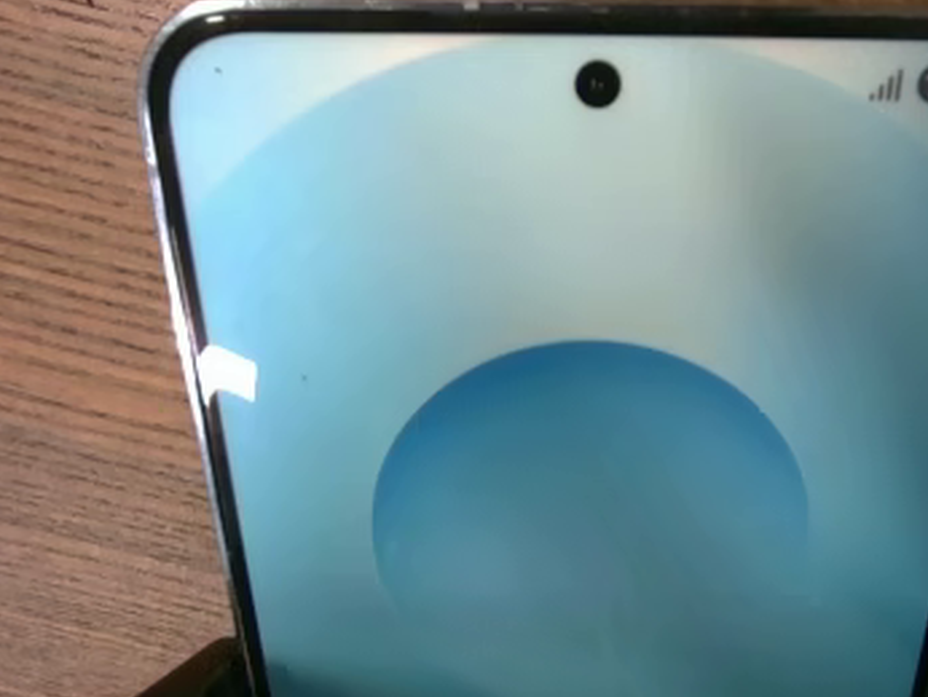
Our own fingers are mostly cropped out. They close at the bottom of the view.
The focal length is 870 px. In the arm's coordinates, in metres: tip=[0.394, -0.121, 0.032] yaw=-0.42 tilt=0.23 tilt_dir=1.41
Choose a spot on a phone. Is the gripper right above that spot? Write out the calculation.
Phone: at (602, 256)
Going straight down, the gripper lands at: (580, 690)
Gap right in the image ~ 0.003 m
Gap up in the image ~ 0.048 m
Image right, in the arm's axes = (cos(yaw), sin(yaw)) = (cos(-0.42), sin(-0.42)) = (0.913, -0.408)
Image up, in the arm's axes = (-sin(yaw), cos(yaw)) = (0.408, 0.913)
Move = gap right * image right + gap up * image up = 0.003 * (0.913, -0.408) + 0.048 * (0.408, 0.913) = (0.022, 0.043) m
Goal = tip + move = (0.394, -0.121) + (0.022, 0.043) = (0.416, -0.078) m
Length of the move = sqrt(0.022**2 + 0.043**2) = 0.048 m
Lined up (within 0.02 m)? 0.048 >= 0.02, so no
